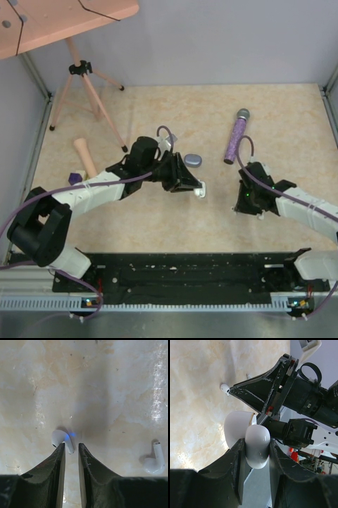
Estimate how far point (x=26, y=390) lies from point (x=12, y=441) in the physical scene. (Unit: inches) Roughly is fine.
3 inches.
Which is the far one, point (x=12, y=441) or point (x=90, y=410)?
Point (x=12, y=441).
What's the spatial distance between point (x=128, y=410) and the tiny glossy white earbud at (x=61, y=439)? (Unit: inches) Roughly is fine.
3 inches.
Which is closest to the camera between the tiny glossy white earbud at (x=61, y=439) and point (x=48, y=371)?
Point (x=48, y=371).
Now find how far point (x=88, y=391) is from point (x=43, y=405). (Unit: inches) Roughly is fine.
2 inches.
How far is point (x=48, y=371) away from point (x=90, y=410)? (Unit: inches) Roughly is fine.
2 inches.
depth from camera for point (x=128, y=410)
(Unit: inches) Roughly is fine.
5 inches.
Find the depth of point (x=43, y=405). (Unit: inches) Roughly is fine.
6 inches.
